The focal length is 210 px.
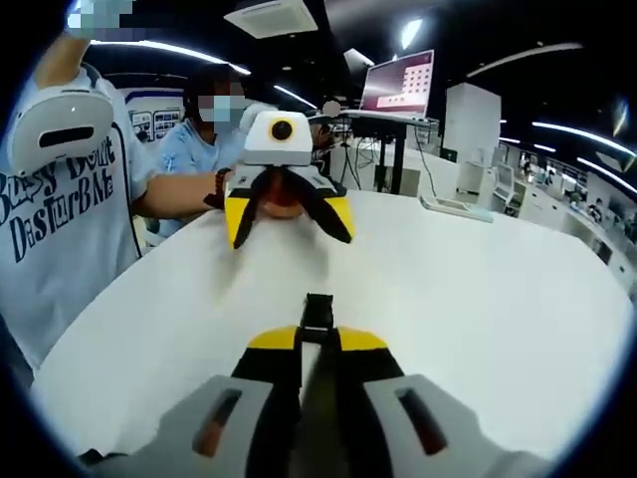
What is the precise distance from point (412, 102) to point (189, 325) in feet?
2.192

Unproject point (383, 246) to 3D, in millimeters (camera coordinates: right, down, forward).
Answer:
(74, 11, 234)

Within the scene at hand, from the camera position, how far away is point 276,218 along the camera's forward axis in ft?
0.984

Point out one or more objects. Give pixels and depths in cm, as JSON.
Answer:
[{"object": "black buckle", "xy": [318, 314], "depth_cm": 13.7}]

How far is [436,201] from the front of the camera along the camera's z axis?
0.367m

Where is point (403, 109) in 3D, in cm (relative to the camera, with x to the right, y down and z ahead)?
(24.9, -37.8, 50.1)

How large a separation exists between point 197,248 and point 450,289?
27.7 centimetres

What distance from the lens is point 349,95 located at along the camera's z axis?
178.72 inches

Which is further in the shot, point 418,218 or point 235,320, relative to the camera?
point 418,218

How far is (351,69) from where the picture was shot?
37.77 inches

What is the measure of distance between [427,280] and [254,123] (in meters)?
0.244

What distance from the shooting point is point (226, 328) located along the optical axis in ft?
0.423

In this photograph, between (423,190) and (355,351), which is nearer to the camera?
(355,351)

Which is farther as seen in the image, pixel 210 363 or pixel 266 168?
pixel 266 168

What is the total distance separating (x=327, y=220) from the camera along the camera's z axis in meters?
0.190

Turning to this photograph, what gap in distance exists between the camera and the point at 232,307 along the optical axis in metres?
0.148

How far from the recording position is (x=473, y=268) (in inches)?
7.54

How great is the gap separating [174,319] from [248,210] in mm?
111
